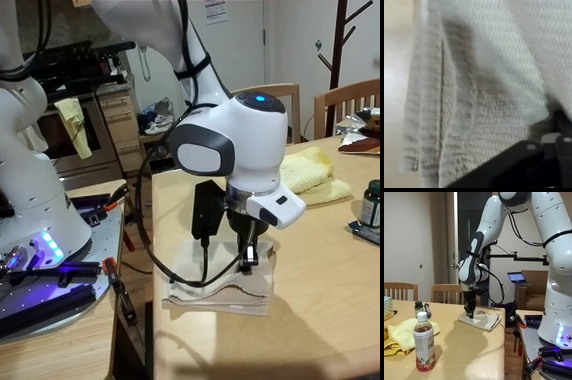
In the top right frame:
Where along the depth axis is the cloth at 562,47, counting from the camera? Report lengths in inches. No need to be exact. Number only. -> 5
Estimate the distance from the camera to the spot at pixel 474,18. Report lengths in inches. No need to be exact. Number only. -> 6
Quick one: depth of the spot at pixel 510,102? Report lengths in inches. No need to be exact. Number only. -> 6
What depth would a depth sensor at the camera report for the spot at pixel 436,60? Report lengths in inches. No need to be exact. Number only. -> 6
